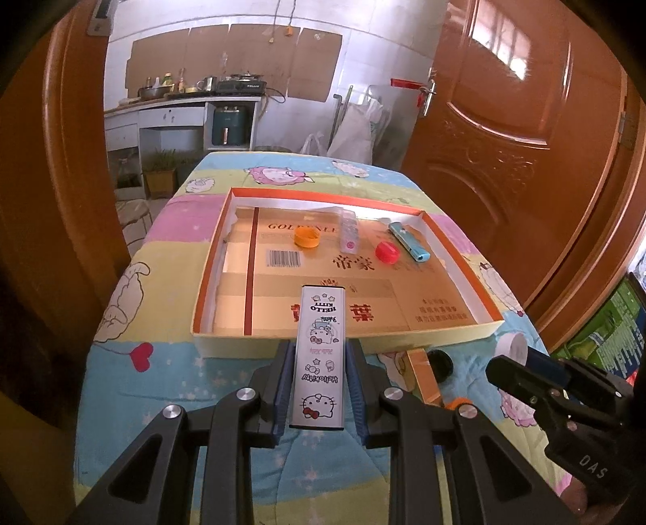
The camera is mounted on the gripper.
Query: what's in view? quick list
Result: gripper, Hello Kitty case, shallow cardboard box, bottle caps, lighter, covered table, wooden door, kitchen counter
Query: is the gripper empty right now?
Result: no, it's holding something
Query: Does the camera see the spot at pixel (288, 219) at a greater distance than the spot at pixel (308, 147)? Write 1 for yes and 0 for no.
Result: 0
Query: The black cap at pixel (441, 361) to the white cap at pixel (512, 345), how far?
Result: about 0.084m
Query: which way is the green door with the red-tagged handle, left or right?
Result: right, but the door is brown
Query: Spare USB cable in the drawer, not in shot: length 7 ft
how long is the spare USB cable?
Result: 7 ft
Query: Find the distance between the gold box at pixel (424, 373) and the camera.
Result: about 0.175m
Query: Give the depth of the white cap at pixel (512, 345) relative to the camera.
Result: about 0.115m
